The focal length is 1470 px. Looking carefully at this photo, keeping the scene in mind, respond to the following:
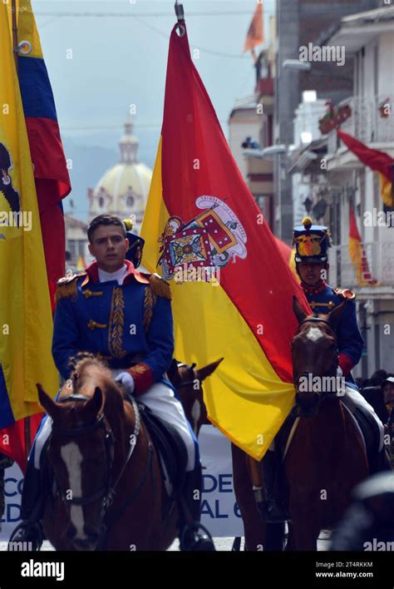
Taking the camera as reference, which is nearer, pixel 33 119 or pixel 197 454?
pixel 197 454

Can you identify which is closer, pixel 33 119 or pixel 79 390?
pixel 79 390

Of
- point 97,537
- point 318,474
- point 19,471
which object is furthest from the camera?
point 19,471

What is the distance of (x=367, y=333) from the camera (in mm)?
39719

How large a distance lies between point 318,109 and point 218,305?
1738 inches

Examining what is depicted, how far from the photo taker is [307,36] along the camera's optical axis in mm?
57000

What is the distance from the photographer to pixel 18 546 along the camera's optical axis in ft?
27.7

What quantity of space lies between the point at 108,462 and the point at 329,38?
34.0m

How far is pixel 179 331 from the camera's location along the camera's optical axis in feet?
39.7

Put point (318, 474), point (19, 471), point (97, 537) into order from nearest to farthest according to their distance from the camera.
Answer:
point (97, 537)
point (318, 474)
point (19, 471)

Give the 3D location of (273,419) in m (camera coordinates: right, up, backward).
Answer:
(0.58, -0.95, -11.12)

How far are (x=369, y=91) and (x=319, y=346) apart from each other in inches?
1203

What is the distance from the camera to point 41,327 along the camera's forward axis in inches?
429

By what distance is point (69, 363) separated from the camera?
28.3 feet

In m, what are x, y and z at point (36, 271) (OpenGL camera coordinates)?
(-1.21, 0.17, -11.02)

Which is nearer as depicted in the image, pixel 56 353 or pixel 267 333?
pixel 56 353

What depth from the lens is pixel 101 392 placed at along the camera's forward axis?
7.90 meters

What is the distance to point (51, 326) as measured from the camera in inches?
430

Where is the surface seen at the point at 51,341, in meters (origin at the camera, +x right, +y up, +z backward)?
(-0.99, -0.32, -10.00)

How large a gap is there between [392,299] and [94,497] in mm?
31342

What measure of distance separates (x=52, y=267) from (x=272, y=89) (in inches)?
2177

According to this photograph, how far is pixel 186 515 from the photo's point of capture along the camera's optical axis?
8.90m

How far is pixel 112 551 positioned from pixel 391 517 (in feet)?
9.92
